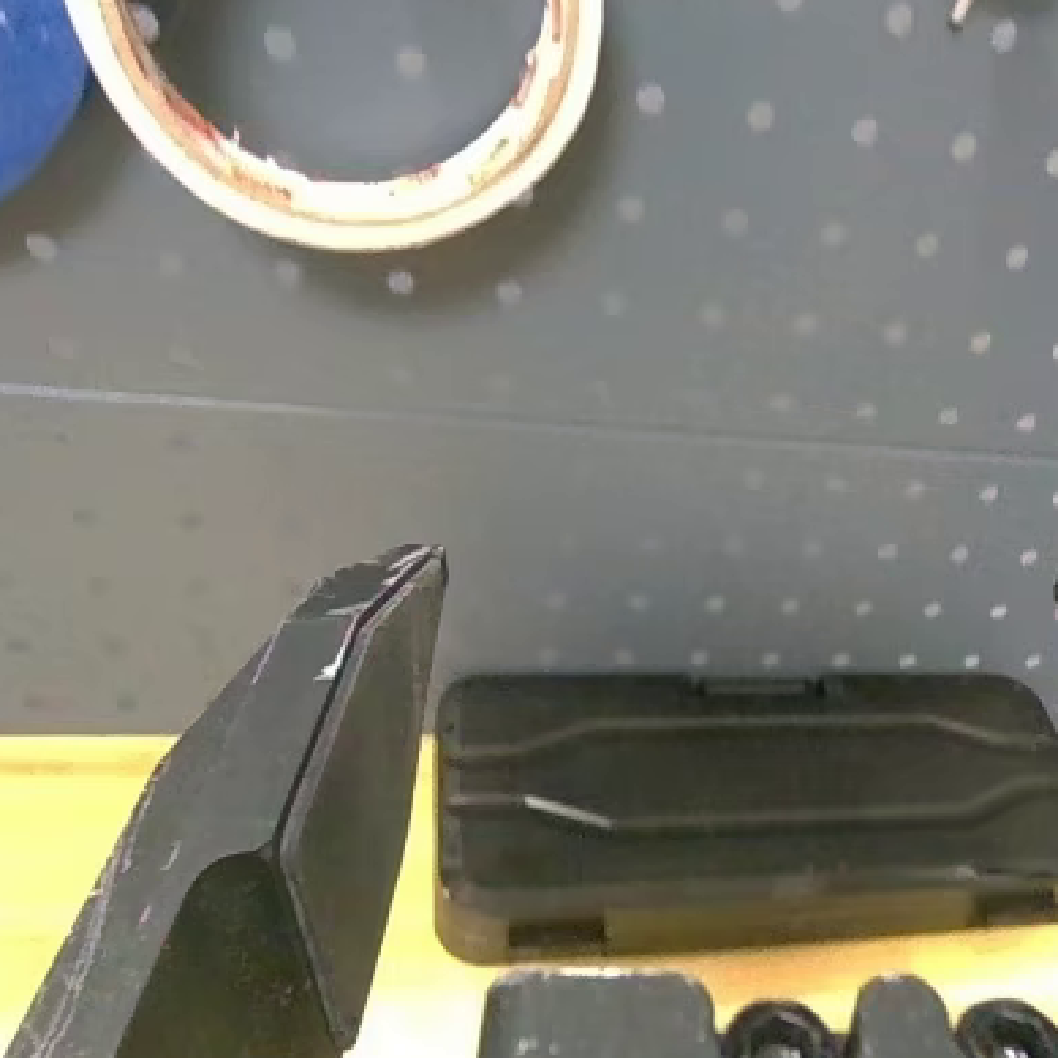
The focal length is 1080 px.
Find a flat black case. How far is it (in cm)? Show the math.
Location: (752, 809)
Edge pixels: (764, 679), (769, 942)
Apparent size = sqrt((769 - 764)^2 + (942 - 679)^2) = 263 px
True size: about 7.6 cm
Depth = focal length * true size / apparent size = 1080 * 7.6 / 263 = 31.2 cm
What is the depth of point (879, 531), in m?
0.31
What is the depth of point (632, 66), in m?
0.22
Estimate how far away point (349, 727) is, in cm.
9.2
